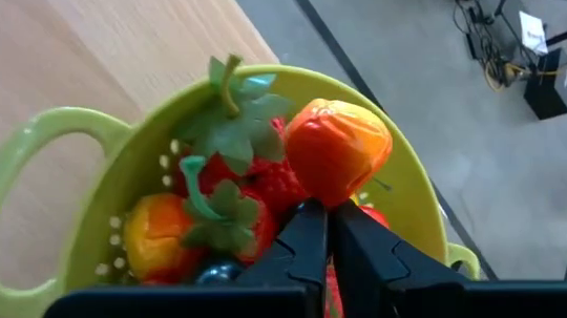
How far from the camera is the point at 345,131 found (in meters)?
0.093

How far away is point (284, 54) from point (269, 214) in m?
1.456

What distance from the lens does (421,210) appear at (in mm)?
162

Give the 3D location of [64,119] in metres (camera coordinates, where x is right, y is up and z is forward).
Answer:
(-0.072, 0.013, 0.115)

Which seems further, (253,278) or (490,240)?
(490,240)

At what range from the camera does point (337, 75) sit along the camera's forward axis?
162.7 centimetres

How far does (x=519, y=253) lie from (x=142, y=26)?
2638 mm

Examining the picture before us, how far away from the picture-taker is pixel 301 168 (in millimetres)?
99

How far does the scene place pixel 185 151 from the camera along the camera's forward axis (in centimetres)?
12.1

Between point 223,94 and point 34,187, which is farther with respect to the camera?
point 34,187

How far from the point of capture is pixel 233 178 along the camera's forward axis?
0.377ft

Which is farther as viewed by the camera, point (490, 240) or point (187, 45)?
point (490, 240)

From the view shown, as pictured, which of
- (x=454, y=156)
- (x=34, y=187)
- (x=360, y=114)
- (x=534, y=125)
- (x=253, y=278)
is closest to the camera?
(x=253, y=278)

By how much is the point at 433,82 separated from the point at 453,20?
599mm

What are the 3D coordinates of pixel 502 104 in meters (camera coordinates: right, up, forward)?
(1.593, 0.398, 2.386)

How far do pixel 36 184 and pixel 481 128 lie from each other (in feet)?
8.163

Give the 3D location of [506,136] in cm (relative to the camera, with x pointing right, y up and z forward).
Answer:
(158.3, 15.7, 232.6)

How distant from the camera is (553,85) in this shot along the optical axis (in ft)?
7.913

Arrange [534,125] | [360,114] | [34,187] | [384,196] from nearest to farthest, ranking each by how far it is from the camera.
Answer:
1. [360,114]
2. [34,187]
3. [384,196]
4. [534,125]

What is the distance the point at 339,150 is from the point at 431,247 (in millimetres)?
98

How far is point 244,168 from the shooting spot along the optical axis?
10.9 cm

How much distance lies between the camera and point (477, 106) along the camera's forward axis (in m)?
2.201

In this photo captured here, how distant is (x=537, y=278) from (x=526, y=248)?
0.734ft
